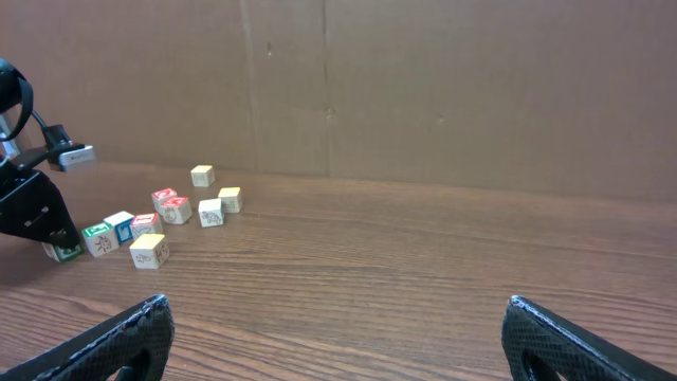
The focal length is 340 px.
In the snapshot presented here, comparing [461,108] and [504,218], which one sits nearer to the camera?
[504,218]

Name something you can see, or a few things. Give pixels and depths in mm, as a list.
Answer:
- cardboard wall [424,86]: 548 mm

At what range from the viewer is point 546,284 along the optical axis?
0.37 metres

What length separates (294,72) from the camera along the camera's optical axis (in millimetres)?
590

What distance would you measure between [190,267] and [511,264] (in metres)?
0.38

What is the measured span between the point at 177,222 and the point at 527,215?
51.9 cm

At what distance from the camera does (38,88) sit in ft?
2.53

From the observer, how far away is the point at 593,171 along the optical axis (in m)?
0.54

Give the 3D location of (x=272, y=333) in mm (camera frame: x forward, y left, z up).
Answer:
(320, 59, -135)

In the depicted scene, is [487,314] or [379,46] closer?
[487,314]

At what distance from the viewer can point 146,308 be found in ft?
0.27

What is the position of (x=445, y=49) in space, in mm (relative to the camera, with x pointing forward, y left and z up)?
(518, -167, 212)

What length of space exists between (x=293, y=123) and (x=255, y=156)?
0.11m

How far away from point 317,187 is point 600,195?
1.528 feet

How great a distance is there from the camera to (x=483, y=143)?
56.2 cm

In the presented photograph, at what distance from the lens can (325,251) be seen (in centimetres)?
43.8

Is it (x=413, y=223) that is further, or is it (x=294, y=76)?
(x=294, y=76)

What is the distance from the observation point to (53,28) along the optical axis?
690 millimetres
